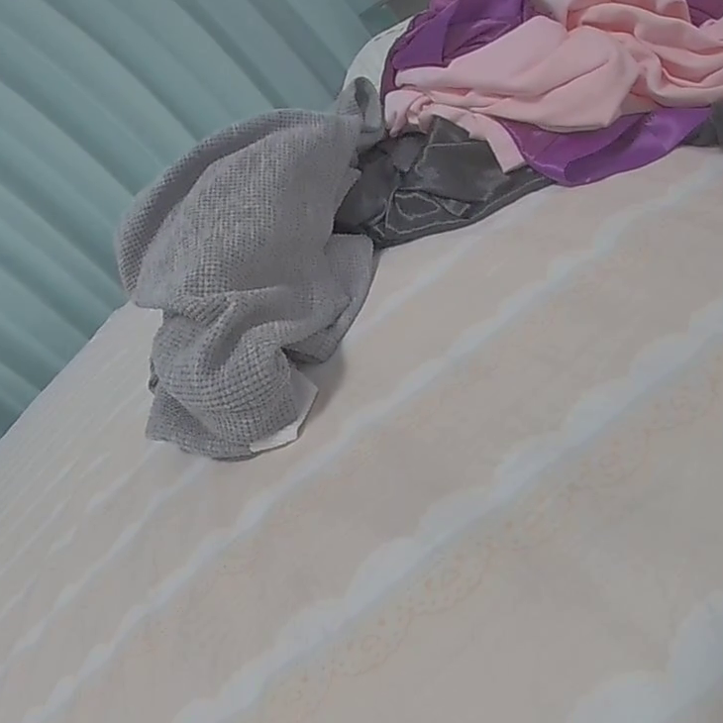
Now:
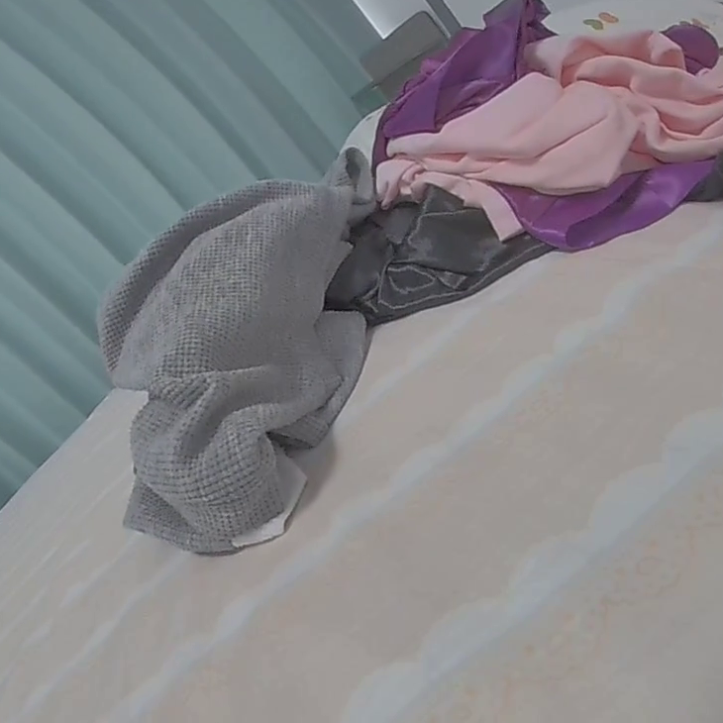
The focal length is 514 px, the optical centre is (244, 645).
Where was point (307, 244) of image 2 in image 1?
[318, 171]
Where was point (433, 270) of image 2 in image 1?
[438, 198]
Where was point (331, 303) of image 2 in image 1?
[340, 227]
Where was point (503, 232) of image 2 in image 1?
[506, 164]
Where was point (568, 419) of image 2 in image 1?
[552, 338]
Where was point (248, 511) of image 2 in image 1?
[265, 418]
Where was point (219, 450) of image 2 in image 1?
[239, 362]
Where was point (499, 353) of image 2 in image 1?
[497, 278]
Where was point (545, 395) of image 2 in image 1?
[534, 317]
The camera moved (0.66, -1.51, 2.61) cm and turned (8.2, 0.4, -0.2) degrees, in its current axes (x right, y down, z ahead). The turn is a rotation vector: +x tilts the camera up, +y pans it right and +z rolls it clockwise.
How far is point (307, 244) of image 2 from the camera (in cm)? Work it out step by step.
Same point in image 1: (318, 171)
Lens distortion: too large to triangulate
Depth by eye ~ 23.6 cm
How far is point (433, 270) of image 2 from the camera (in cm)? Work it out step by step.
Same point in image 1: (438, 198)
Lens distortion: too large to triangulate
Depth by eye ~ 24.4 cm
